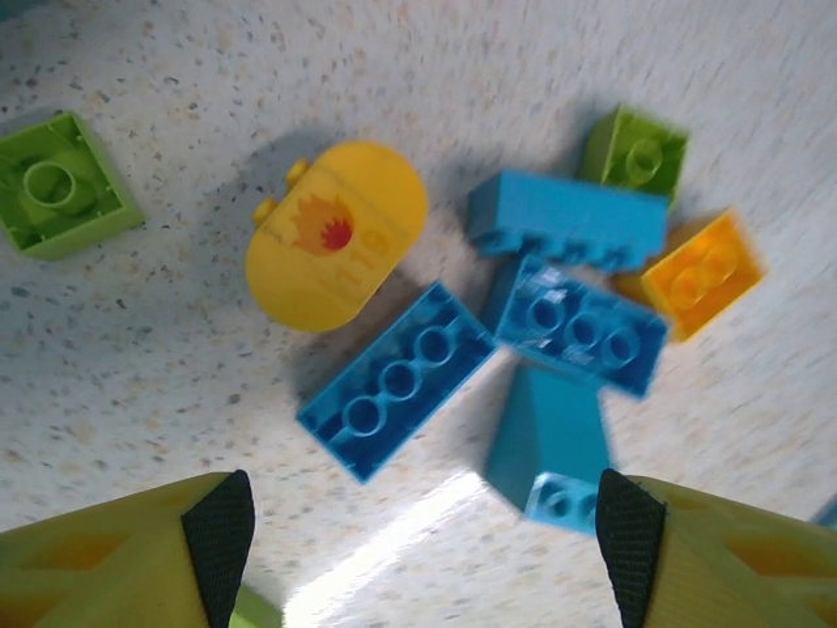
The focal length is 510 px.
Were the wrist camera rolled upside down about its lens axis, would the green square brick at 66,199 show up to the left or right of the blue brick at 364,415?
right
Which is horizontally closer to the image's right edge, the small green brick at 256,605 or the green square brick at 66,199?
the small green brick
Which gripper side, right or left, should face the small green brick at 256,605 for a sideways push, as the camera sees it?
left
